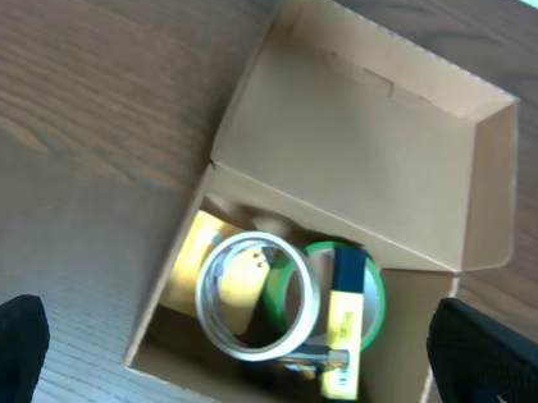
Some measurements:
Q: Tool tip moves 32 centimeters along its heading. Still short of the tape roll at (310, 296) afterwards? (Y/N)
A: N
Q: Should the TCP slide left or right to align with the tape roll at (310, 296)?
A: Right
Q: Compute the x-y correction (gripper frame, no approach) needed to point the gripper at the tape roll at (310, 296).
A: Right 4.9 centimeters and down 11.5 centimeters
